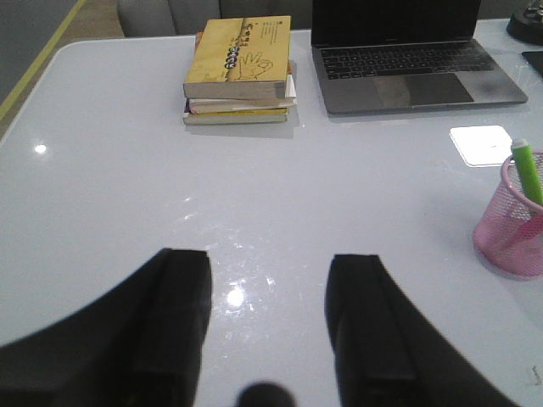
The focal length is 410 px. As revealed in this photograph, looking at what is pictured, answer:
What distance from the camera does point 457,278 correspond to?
42.2cm

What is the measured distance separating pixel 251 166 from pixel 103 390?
1.583ft

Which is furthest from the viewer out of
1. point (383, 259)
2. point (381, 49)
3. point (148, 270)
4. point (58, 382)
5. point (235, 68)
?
point (381, 49)

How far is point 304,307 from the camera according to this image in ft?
1.317

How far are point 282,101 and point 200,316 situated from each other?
1.747 ft

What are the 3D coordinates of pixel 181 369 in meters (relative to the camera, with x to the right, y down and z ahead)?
(-0.016, 0.033, 0.076)

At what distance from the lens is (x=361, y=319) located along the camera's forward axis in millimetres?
86

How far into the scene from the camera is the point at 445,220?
47.6 centimetres

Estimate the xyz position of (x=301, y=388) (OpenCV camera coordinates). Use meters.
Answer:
(0.025, 0.171, 0.350)

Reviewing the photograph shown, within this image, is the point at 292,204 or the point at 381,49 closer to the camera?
the point at 292,204

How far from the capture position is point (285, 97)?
59.9cm

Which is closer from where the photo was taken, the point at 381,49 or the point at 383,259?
the point at 383,259

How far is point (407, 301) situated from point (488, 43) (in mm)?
828

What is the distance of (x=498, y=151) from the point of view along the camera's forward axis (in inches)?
22.02

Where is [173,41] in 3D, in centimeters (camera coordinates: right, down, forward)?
(-19.1, -27.8, 81.1)

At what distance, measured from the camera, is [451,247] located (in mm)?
450

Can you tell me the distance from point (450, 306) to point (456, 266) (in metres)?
0.049

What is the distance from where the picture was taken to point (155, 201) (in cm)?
50.7

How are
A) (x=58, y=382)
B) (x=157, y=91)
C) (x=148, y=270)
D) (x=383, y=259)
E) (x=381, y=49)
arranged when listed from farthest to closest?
(x=381, y=49)
(x=157, y=91)
(x=383, y=259)
(x=148, y=270)
(x=58, y=382)

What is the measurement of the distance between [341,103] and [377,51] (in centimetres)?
18.0

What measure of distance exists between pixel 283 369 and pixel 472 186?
320 millimetres

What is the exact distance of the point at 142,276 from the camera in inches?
3.88

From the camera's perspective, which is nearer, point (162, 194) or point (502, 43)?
point (162, 194)
